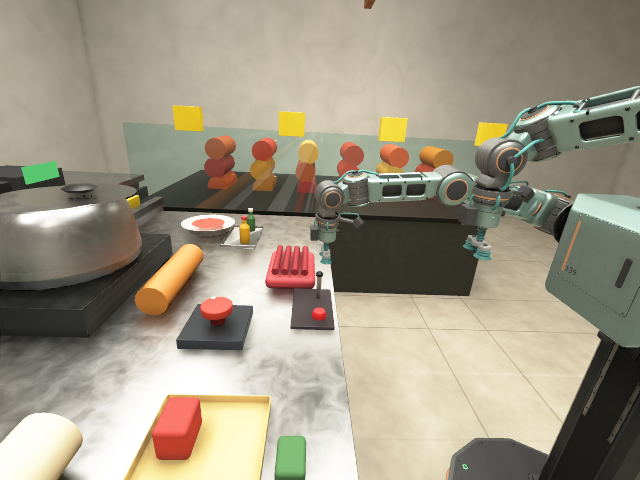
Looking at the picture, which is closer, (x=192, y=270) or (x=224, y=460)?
(x=224, y=460)

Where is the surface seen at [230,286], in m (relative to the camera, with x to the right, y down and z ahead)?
(-0.321, 0.167, 1.150)

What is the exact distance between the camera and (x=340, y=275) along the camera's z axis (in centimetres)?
281.3

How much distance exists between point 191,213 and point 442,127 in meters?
4.290

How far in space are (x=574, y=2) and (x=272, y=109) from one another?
4.389 meters

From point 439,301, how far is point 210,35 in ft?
14.747

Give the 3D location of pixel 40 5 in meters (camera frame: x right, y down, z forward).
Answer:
(-3.202, -2.686, 3.668)

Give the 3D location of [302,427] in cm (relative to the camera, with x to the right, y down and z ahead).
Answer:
(-3.5, 37.9, 64.7)

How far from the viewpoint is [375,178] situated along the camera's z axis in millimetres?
840

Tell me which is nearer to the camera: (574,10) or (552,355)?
(552,355)

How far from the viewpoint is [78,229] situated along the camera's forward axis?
90.0cm

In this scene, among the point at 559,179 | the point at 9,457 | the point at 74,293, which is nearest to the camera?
the point at 9,457

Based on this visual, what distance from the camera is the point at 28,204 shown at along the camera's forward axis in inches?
35.83

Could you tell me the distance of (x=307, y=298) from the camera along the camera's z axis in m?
1.079

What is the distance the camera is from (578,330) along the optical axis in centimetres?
251.6

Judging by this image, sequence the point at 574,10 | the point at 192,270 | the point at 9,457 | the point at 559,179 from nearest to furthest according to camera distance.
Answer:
the point at 9,457, the point at 192,270, the point at 574,10, the point at 559,179

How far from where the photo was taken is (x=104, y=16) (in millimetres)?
4282

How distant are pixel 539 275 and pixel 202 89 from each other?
16.188 ft

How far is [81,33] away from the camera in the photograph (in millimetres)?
4332

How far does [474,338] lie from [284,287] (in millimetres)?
1838

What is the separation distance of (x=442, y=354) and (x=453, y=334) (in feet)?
0.909

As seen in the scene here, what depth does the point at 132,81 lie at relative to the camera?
457.2 centimetres

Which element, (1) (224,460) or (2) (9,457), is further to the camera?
(1) (224,460)
